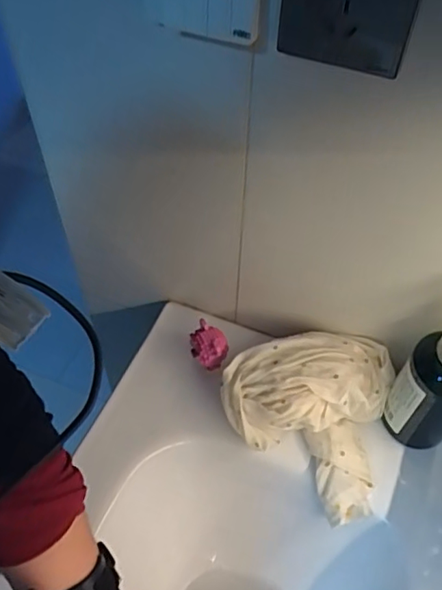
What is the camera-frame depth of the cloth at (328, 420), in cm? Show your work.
Edge pixels: (332, 333), (332, 524)
Actual span parallel to the image plane ≈ 19.5 cm
Span in the image = 524 − 333 = 191 px
Focal length ≈ 550 px
Depth = focal length × actual span ÷ span in the image = 550 × 19.5 ÷ 191 = 56.2 cm
